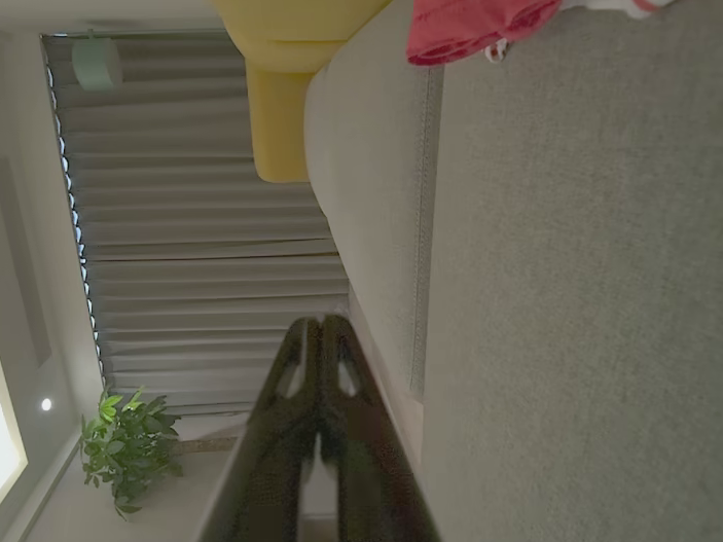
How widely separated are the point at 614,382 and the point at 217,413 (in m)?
4.382

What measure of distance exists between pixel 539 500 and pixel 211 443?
143.22 inches

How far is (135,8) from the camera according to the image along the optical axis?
2528 millimetres

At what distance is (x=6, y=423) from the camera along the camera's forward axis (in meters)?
3.071

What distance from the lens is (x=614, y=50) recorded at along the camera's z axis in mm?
175

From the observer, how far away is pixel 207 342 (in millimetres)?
3974

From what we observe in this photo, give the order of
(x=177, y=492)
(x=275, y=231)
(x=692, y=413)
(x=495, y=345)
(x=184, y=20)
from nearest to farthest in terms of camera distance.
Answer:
(x=692, y=413) < (x=495, y=345) < (x=184, y=20) < (x=177, y=492) < (x=275, y=231)

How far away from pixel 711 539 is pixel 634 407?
4.1cm

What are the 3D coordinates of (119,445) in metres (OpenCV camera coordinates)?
(-1.547, 1.121, 3.068)

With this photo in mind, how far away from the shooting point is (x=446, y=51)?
0.232m

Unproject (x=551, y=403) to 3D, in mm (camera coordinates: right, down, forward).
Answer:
(77, 54, 212)

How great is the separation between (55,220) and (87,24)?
4.508 ft

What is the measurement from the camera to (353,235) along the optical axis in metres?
0.927

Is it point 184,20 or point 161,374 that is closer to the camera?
point 184,20

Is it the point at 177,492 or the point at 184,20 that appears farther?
the point at 177,492

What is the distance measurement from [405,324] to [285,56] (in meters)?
1.411

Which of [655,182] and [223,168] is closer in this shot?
[655,182]

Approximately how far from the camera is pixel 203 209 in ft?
11.970

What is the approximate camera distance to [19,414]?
3.179 m

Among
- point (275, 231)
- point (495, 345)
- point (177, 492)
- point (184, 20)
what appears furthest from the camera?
point (275, 231)

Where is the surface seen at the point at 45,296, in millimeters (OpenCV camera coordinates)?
(-2387, 191, 3613)

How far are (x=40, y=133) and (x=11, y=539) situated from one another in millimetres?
2621

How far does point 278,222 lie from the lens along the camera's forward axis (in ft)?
12.346
